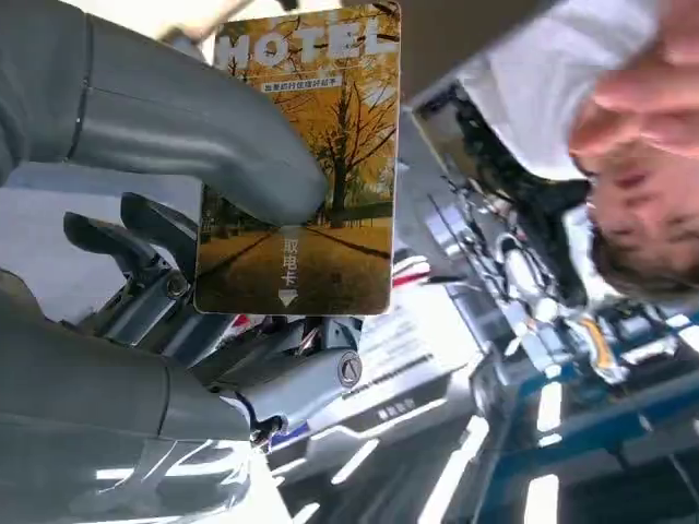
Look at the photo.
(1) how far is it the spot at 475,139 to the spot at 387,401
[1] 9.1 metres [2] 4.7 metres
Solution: 2
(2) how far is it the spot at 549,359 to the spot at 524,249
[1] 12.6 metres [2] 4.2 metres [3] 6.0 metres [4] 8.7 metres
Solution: 2
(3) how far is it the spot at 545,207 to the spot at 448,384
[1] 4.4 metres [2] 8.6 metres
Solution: 1
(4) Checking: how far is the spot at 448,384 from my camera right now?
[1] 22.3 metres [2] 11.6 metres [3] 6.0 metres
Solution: 3
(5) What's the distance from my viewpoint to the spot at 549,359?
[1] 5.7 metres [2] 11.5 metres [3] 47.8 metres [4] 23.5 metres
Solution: 1
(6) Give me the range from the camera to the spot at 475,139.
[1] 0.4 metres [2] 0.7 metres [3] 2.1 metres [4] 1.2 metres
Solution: 3
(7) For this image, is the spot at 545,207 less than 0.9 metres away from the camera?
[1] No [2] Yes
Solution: 1
